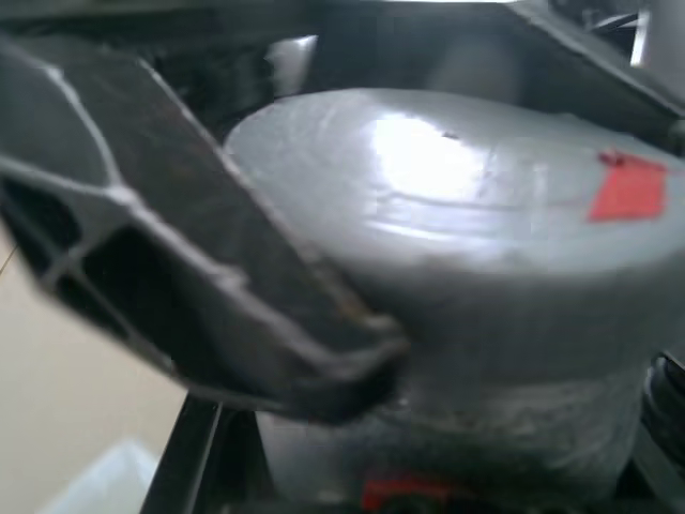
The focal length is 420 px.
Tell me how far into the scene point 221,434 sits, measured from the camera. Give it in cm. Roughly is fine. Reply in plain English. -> I'd say 6 centimetres.
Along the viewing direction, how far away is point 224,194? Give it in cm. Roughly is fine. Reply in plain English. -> I'd estimate 4 centimetres.
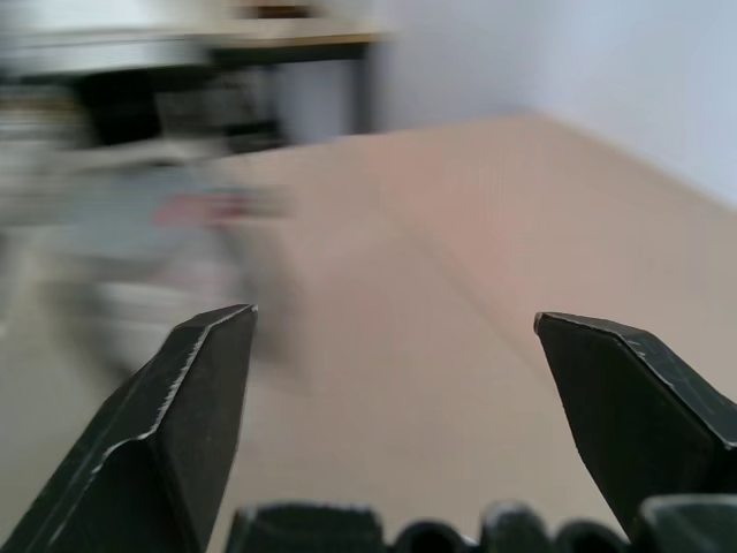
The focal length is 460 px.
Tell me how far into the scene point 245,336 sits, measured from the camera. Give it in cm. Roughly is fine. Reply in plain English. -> I'd say 10 centimetres.
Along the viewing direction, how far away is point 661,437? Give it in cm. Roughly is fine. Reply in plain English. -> I'd estimate 7 centimetres.
